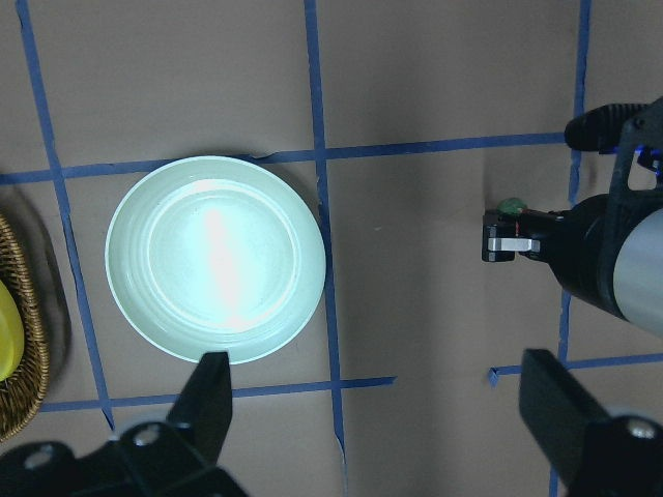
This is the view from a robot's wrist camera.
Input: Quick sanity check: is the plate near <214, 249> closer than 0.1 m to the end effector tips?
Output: No
